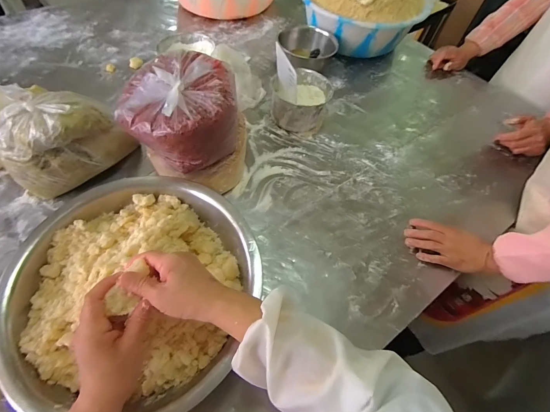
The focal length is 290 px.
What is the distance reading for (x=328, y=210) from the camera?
2.074 feet

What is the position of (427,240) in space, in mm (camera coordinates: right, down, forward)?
(298, 69, 577)

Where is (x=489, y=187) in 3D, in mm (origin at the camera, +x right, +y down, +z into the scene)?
(502, -43, 698)

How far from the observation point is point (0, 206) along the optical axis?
56.5 cm

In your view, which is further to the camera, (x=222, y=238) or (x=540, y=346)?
(x=540, y=346)

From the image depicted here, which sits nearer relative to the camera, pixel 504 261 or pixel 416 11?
pixel 504 261

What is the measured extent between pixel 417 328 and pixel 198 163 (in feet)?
3.003

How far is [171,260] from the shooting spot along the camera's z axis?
0.337m

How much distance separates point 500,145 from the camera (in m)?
0.780

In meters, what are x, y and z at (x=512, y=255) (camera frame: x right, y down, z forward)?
(0.408, 0.086, 0.516)

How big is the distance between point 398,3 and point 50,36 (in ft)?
3.545

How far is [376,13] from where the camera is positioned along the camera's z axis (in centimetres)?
83.2

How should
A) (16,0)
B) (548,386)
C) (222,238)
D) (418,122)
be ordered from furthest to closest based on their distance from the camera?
1. (16,0)
2. (548,386)
3. (418,122)
4. (222,238)

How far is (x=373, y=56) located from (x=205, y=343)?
3.159 feet

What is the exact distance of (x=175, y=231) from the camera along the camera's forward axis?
0.484 meters

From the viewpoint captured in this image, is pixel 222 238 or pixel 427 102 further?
pixel 427 102

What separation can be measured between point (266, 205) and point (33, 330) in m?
0.433

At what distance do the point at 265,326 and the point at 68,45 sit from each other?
1057 mm

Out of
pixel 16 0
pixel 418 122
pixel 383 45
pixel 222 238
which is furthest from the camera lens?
pixel 16 0

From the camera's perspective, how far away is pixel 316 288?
0.535 meters

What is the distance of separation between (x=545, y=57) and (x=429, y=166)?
584 mm

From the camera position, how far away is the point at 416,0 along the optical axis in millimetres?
905

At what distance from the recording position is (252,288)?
0.432m
